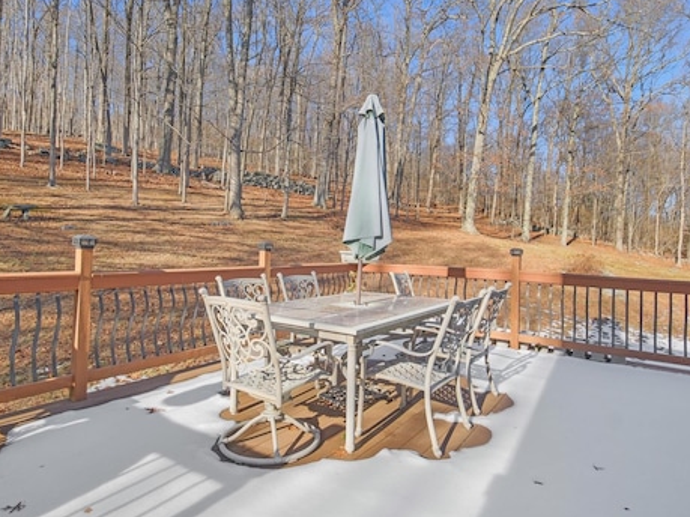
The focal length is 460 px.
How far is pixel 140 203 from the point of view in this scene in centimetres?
1229

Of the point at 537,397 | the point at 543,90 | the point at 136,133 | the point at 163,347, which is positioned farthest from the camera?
the point at 543,90

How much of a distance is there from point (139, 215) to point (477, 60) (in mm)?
13180

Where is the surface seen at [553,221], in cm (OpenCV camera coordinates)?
(1139, -202, 2506)

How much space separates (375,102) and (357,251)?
3.85 feet

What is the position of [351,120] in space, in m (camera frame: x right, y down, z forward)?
(0.25, -5.75, 19.11)

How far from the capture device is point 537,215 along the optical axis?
1069 inches

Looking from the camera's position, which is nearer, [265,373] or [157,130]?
[265,373]

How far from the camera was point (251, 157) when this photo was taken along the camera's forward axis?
2995 centimetres

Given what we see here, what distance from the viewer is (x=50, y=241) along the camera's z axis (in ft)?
26.5

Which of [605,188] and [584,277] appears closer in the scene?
[584,277]

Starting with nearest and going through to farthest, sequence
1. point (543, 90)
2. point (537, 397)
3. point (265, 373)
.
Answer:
1. point (265, 373)
2. point (537, 397)
3. point (543, 90)

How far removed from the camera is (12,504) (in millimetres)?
2110

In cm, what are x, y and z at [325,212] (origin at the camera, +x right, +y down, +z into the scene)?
(-68, -161, 1613)

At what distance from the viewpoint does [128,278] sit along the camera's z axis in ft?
11.6

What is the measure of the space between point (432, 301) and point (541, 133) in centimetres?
1901

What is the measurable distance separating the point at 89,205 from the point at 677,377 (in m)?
11.7

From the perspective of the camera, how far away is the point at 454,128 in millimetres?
24490

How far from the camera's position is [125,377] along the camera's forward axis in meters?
4.72

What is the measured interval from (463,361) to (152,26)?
19.3 metres

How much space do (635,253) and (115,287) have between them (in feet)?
73.7

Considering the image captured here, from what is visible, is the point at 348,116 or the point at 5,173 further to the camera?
the point at 348,116

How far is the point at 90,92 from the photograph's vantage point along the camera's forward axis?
18.6 metres
